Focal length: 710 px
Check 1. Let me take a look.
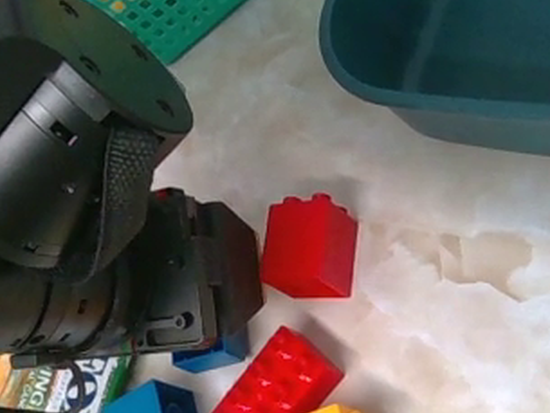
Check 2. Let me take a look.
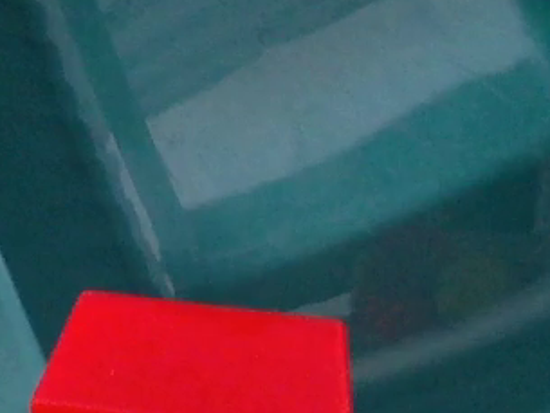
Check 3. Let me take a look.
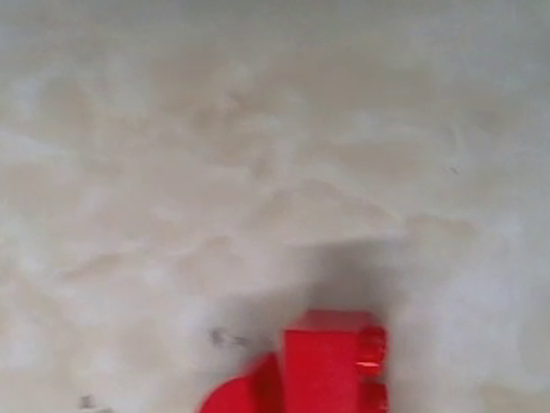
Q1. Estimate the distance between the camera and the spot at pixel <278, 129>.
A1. 212 mm.

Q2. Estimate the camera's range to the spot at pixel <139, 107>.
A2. 222 mm.

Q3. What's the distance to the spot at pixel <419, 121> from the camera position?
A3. 203 mm.

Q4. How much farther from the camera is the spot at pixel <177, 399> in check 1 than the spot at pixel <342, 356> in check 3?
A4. 173 mm.

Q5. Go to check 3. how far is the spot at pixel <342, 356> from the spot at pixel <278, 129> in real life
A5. 71 mm.

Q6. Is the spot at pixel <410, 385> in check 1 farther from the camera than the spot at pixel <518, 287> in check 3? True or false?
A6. True.

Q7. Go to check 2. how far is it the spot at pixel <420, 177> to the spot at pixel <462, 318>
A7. 42 mm.

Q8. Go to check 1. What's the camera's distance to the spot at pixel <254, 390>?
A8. 323 mm.

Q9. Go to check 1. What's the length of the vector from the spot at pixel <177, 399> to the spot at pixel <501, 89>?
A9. 213 mm.

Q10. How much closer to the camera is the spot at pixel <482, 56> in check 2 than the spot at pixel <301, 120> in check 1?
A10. 190 mm.

